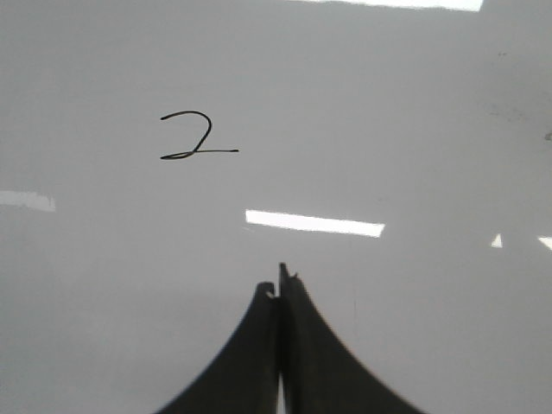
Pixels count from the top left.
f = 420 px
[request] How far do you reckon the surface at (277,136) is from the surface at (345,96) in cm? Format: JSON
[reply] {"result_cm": 7.2}
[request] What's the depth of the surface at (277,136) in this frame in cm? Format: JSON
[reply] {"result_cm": 38.6}
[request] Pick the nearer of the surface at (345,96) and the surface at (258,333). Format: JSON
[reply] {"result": "surface at (258,333)"}
